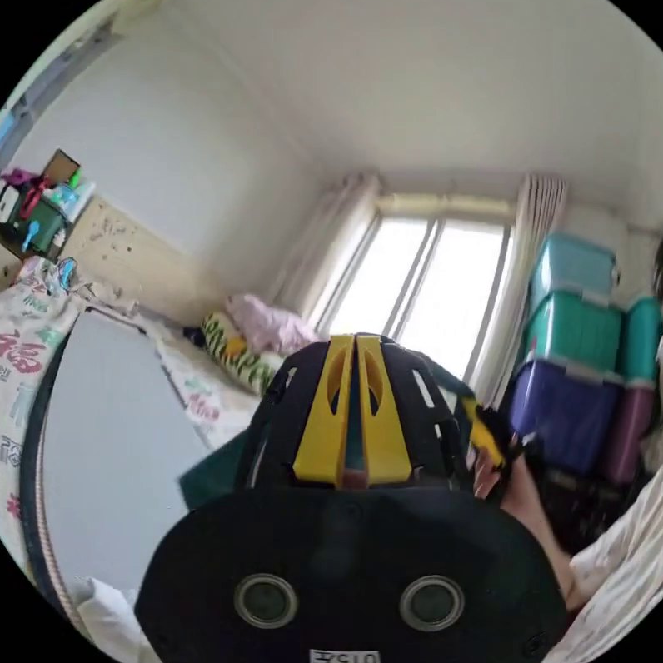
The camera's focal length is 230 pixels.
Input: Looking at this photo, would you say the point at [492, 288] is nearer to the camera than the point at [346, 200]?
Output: yes
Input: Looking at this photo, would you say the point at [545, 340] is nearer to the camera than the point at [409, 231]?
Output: yes
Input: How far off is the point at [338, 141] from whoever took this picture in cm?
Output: 257
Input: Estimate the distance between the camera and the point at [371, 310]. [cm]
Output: 280
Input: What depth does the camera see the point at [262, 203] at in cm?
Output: 294
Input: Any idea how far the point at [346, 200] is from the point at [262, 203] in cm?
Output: 119
